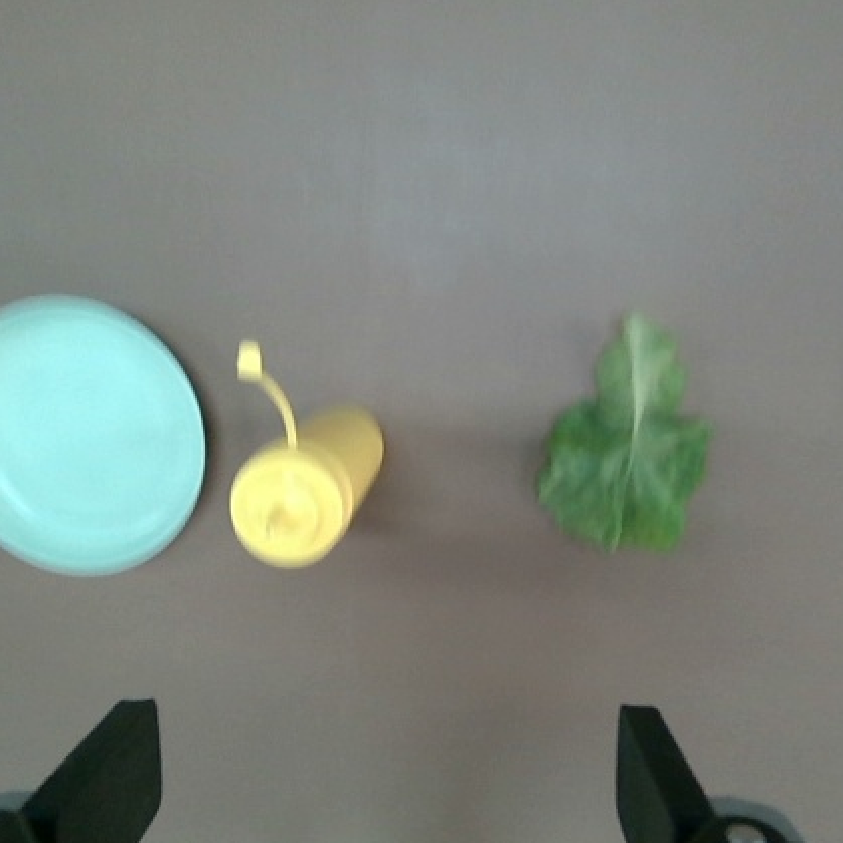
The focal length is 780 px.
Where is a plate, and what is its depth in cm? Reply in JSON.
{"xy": [69, 413], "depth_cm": 57.3}
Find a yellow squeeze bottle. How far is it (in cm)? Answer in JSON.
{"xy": [302, 487], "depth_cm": 40.4}
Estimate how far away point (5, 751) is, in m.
0.643
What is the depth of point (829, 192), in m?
0.523
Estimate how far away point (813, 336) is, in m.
0.542
